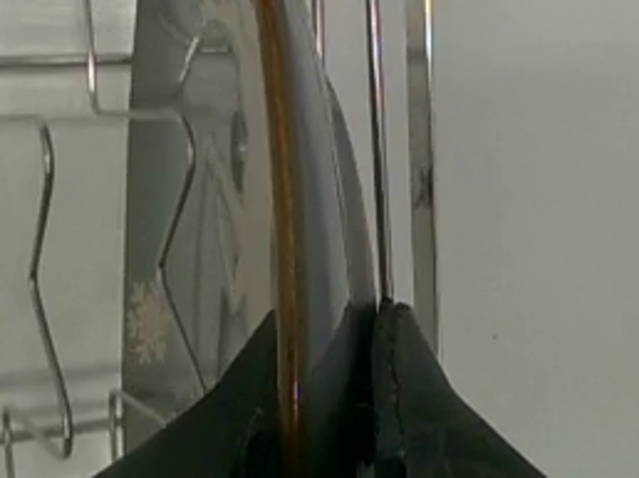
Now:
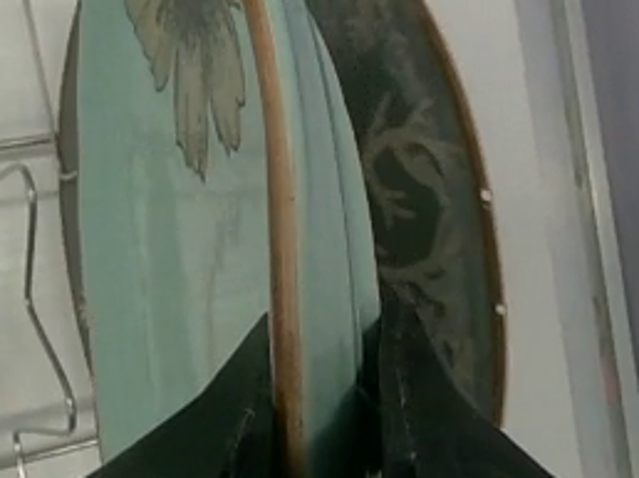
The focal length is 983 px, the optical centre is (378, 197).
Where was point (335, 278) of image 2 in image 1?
moved
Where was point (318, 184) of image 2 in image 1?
moved
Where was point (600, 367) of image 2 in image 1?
out of view
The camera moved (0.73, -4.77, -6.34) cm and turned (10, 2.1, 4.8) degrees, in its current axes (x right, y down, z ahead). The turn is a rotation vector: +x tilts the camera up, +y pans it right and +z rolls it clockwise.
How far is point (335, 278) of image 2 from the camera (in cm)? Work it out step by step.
Match in image 1: it moved, so can't triangulate
Depth ≈ 12.0 cm
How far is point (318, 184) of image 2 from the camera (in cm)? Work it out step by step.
Match in image 1: it moved, so can't triangulate
Depth ≈ 11.8 cm
